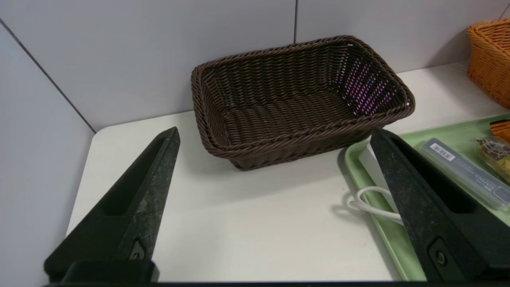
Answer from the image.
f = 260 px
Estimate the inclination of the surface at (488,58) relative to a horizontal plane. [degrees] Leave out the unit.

70

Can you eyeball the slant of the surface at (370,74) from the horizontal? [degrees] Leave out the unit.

80

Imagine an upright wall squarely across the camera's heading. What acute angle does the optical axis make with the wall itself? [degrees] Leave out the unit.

39

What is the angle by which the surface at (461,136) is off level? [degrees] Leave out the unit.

1

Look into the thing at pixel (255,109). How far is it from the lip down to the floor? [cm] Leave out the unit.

9.4

